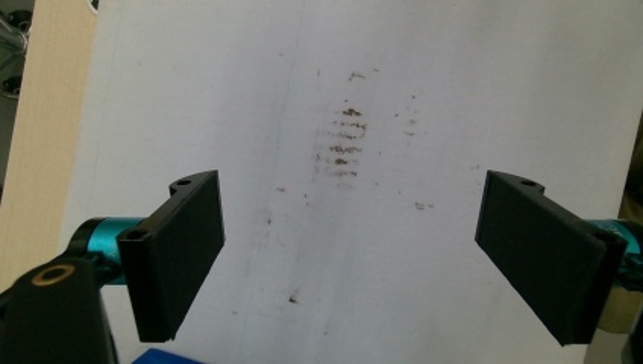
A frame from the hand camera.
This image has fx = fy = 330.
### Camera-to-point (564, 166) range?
approx. 27.9 centimeters

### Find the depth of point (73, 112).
approx. 34.5 centimeters

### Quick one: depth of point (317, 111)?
approx. 30.0 centimeters

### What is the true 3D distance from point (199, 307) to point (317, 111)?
approx. 21.8 centimeters

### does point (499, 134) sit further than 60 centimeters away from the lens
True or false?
false

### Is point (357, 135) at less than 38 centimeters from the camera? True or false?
true

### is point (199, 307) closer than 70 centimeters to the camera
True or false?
true

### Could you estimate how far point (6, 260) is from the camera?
approx. 35.0 centimeters

